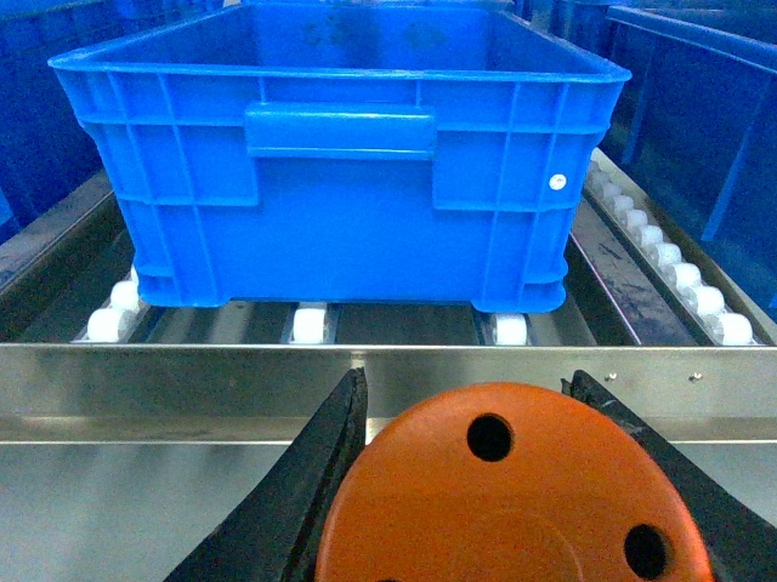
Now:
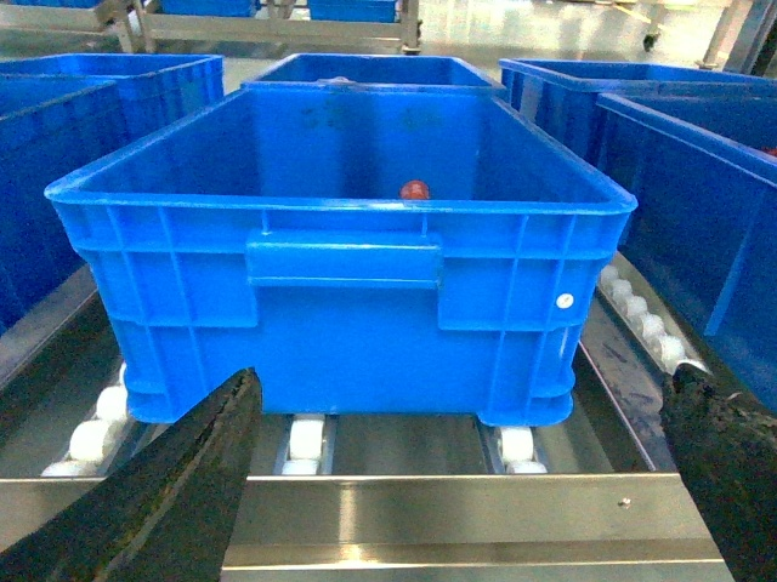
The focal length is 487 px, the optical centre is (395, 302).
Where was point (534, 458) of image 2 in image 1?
[526, 342]
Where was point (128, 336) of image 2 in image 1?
[135, 218]
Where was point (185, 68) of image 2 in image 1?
out of view
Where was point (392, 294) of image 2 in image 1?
[388, 170]
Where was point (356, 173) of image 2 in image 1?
hidden
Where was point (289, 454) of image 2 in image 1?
[293, 337]
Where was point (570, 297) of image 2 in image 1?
[562, 178]
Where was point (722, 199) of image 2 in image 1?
[727, 99]
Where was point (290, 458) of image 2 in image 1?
[294, 340]
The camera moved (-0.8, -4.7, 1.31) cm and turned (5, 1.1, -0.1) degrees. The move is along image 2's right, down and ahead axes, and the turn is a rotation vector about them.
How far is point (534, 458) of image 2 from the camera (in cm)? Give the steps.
Match in image 1: (526, 342)
Lens distortion: small
Corrected for the turn = (526, 342) rotated by (-5, -1.1, 0.1) degrees = (517, 385)
Shift in y = 385 - 458 = -73 px
Pixels from centre = 385 - 302 = 83 px
Depth = (focal length * move down - pixels from centre * move ahead) / shift = (487 * (-4.7) - 83 * 1.31) / (-73) = (-2288.9 - 108.73) / (-73) = -2397.63 / (-73) = 32.8 cm
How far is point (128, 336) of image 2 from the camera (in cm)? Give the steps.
Match in image 1: (135, 218)
Lens distortion: small
Corrected for the turn = (135, 218) rotated by (-5, -1.1, 0.1) degrees = (126, 260)
Shift in y = 260 - 336 = -76 px
Pixels from centre = 260 - 302 = -42 px
Depth = (focal length * move down - pixels from centre * move ahead) / shift = (487 * (-4.7) - (-42) * 1.31) / (-76) = (-2288.9 - (-55.02)) / (-76) = -2233.88 / (-76) = 29.4 cm
